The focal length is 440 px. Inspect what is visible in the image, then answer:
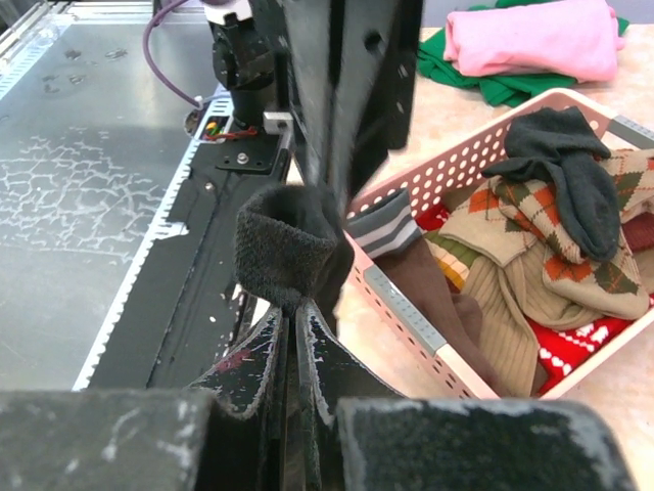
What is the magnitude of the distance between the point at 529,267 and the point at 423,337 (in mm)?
131

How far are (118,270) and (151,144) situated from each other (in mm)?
196

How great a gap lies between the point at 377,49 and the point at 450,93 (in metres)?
0.452

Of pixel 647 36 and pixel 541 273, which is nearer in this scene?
pixel 541 273

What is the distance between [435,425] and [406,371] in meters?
0.357

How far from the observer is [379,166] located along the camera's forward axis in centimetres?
22.0

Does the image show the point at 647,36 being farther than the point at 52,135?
Yes

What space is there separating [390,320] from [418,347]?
0.035 metres

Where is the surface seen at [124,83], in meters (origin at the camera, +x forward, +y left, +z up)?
(0.652, 0.307, 0.245)

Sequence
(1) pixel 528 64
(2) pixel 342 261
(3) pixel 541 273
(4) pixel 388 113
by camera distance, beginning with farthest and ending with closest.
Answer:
(1) pixel 528 64, (3) pixel 541 273, (4) pixel 388 113, (2) pixel 342 261

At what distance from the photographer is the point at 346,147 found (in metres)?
0.177

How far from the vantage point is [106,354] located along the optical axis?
0.389 metres

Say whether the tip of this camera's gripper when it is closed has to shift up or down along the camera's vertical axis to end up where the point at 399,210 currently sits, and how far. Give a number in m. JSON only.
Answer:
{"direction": "up", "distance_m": 0.052}

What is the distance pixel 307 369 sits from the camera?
88 millimetres

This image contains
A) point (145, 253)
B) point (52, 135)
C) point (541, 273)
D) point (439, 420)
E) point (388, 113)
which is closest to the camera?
point (439, 420)

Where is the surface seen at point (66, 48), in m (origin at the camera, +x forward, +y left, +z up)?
(0.725, 0.441, 0.334)

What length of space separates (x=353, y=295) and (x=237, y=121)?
28.5 centimetres

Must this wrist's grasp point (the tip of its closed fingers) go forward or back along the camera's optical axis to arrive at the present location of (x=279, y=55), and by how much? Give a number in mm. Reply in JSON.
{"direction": "forward", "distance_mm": 73}

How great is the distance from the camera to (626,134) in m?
0.417

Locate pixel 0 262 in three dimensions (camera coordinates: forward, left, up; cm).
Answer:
(45.9, 35.5, -1.8)

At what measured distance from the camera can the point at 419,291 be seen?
0.360 meters

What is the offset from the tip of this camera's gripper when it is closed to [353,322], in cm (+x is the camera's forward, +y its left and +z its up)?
(25.4, -3.4, -4.9)

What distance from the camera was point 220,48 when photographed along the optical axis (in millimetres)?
460

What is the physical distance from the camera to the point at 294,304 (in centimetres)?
13.8

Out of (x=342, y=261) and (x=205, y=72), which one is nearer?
(x=342, y=261)

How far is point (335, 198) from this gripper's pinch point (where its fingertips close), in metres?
0.049

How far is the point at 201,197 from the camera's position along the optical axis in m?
0.498
